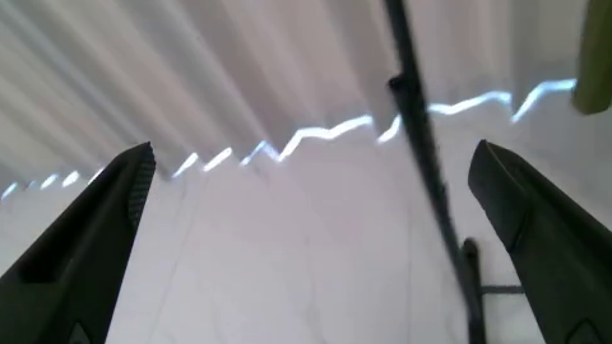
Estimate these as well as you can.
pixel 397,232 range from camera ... 1.19m.
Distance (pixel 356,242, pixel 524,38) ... 0.72m.
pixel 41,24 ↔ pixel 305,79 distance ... 0.84m.
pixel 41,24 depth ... 1.20m.
